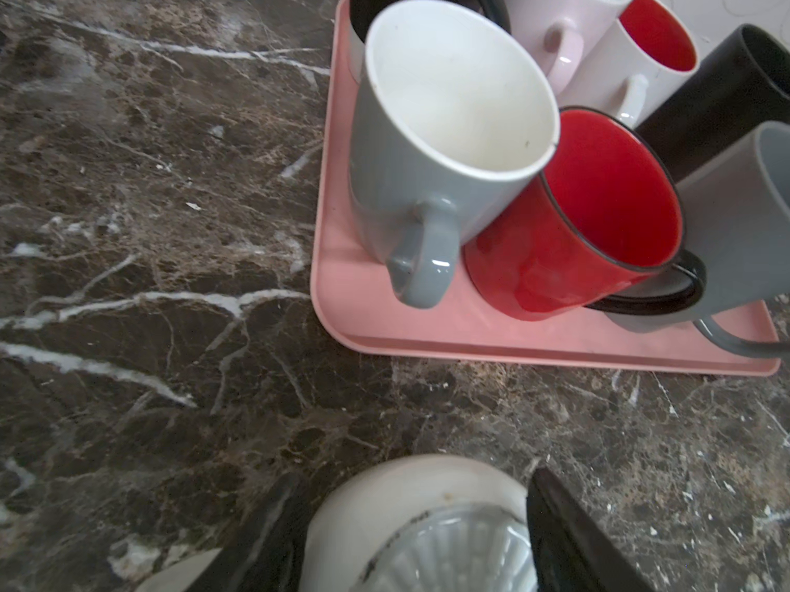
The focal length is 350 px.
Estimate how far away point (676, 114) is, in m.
0.30
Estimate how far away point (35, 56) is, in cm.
18.8
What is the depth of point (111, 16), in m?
0.21
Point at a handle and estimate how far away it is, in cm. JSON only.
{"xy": [421, 263], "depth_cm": 11.6}
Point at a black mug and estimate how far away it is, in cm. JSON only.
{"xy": [750, 86], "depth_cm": 25.6}
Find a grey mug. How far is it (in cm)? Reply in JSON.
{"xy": [775, 209], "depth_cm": 15.7}
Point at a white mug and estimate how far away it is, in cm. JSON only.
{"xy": [643, 60], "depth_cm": 23.6}
